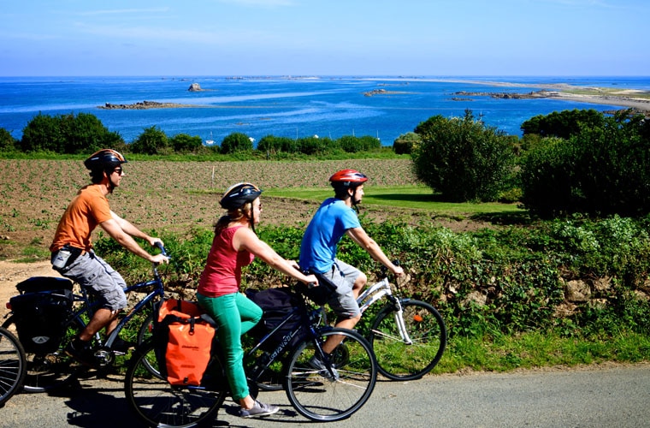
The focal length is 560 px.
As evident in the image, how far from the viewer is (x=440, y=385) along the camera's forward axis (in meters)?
5.69

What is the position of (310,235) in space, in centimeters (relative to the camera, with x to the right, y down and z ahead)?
(-13, 21, 534)

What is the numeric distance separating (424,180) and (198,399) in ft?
95.5

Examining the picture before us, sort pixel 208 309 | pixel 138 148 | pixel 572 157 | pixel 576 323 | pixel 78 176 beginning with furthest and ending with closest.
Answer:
1. pixel 138 148
2. pixel 78 176
3. pixel 572 157
4. pixel 576 323
5. pixel 208 309

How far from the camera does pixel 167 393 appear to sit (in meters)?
5.25

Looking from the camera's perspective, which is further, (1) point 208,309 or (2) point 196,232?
(2) point 196,232

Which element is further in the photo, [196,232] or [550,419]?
[196,232]

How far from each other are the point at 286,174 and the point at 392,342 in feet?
122

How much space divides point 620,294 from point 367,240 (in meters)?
3.98

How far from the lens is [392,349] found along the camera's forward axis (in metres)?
6.14

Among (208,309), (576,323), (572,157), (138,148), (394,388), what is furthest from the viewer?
(138,148)

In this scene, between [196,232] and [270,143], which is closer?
[196,232]

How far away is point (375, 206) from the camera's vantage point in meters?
23.9

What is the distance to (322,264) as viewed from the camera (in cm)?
532

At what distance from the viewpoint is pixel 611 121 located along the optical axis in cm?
1519

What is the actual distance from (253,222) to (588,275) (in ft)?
15.6

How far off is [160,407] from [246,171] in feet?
129

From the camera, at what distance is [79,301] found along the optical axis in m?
5.62

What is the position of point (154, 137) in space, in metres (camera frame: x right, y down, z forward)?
(-17.38, -7.80, 57.44)

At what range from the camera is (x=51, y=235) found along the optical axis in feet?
52.2

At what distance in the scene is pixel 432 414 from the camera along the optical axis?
198 inches

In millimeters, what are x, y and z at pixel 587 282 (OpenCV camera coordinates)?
(3378, 884, 7242)

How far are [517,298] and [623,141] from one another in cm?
986
